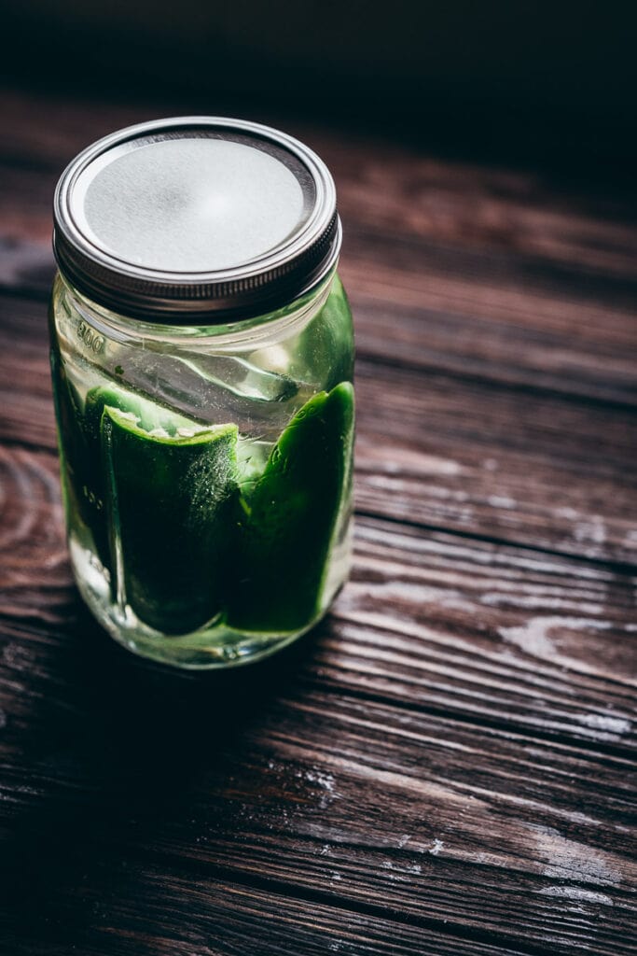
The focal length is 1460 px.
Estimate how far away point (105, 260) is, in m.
0.362
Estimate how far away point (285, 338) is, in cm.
39.8
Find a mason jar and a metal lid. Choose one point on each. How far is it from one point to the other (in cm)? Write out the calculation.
Mason jar: at (203, 388), depth ≈ 38.9 cm
Metal lid: at (197, 220), depth ≈ 37.6 cm
Offset across the image ≈ 4.2 cm
Depth offset = 38.9 - 37.6 = 1.3 cm
Distance = √(offset across the image² + depth offset²) = √(4.2² + 1.3²) = 4.4 cm
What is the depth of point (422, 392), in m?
0.545
